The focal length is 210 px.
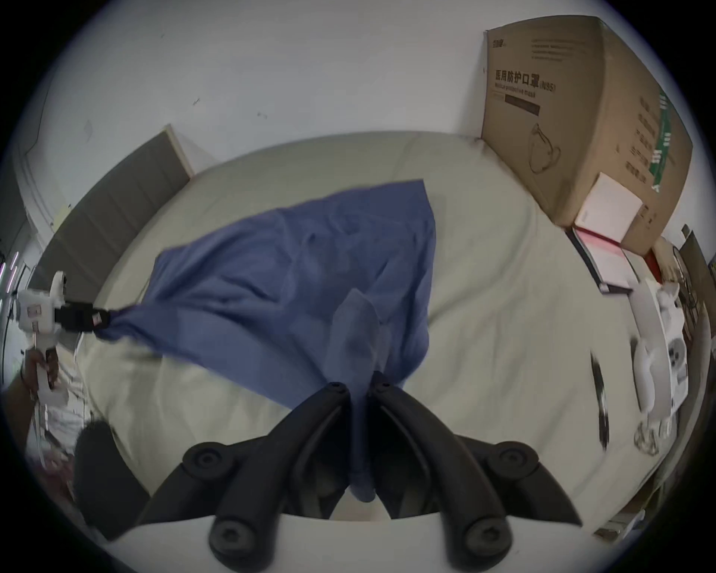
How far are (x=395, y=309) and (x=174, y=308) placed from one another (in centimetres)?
31.7

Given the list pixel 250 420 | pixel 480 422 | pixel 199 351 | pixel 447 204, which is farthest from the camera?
pixel 447 204

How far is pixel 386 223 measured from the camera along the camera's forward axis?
0.29 metres

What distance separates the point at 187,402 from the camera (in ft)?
0.62

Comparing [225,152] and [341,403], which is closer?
[341,403]

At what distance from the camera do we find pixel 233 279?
26.4 centimetres

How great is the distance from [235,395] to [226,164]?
1054 millimetres

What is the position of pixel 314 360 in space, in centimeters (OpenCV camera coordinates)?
(-4.1, 6.9, 19.0)

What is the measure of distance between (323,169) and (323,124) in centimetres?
43.7

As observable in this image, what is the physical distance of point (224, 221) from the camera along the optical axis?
1.369 feet

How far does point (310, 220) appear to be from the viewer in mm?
303

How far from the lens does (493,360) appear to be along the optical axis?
0.19 m

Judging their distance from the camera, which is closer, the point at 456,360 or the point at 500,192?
the point at 456,360

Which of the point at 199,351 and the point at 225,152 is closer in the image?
the point at 199,351

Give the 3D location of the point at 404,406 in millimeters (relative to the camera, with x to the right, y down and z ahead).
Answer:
(18, 46, 71)

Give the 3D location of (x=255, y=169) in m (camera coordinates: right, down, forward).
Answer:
(-0.356, -0.408, 0.608)

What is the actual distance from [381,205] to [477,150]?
524 millimetres

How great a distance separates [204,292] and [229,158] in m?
1.00

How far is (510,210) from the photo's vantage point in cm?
32.8

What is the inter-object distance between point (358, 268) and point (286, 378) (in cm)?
14.9

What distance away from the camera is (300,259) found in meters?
0.26

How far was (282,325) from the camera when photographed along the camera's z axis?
218 millimetres

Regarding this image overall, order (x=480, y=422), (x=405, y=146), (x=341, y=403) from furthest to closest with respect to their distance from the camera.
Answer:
(x=405, y=146) > (x=480, y=422) > (x=341, y=403)
